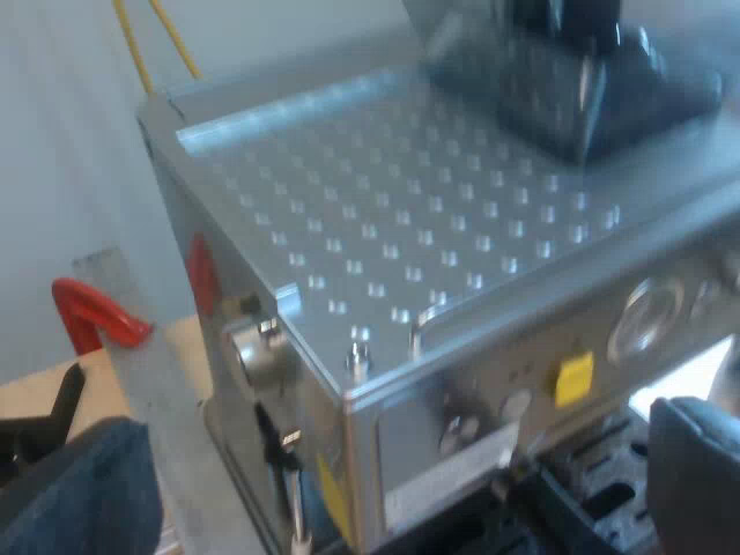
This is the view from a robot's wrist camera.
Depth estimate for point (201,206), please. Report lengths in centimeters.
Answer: I'd estimate 31.8 cm.
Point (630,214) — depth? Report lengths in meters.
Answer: Roughly 0.299 m from the viewpoint.
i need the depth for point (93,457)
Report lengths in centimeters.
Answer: I'd say 9.8 cm.
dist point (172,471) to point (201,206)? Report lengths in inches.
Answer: About 11.8 in.
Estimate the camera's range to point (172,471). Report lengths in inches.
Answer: Maybe 21.5 in.
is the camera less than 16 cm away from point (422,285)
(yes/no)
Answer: No
